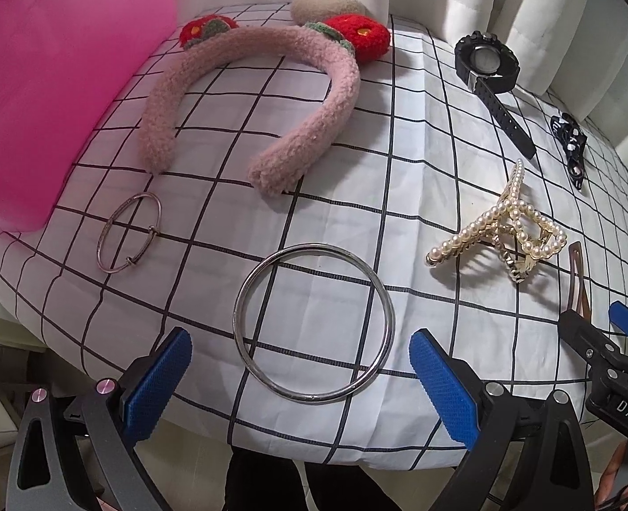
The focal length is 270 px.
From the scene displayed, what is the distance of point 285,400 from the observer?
10.7 cm

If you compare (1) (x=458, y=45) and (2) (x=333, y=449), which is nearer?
(2) (x=333, y=449)

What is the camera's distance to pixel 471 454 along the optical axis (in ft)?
0.144

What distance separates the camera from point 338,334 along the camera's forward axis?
0.119 m

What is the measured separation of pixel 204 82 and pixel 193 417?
0.232 meters

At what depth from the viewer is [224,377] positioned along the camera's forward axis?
110 mm

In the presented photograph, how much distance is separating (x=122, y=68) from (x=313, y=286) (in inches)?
10.46

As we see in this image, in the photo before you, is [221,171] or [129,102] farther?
[129,102]

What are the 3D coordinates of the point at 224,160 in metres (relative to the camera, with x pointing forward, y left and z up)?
(0.149, 0.053, 0.057)

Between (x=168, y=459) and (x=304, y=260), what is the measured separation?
989mm

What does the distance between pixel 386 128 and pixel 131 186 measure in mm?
171

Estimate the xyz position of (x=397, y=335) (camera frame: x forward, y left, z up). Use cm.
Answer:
(11.8, -3.9, -3.7)

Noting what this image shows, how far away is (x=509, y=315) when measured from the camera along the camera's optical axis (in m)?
0.124

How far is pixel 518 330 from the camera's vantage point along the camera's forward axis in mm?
120

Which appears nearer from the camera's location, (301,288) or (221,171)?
(301,288)

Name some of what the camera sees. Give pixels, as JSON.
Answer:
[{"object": "shiny round metal bangle", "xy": [313, 321]}]

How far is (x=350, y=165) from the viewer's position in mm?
149

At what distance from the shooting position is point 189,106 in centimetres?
16.7
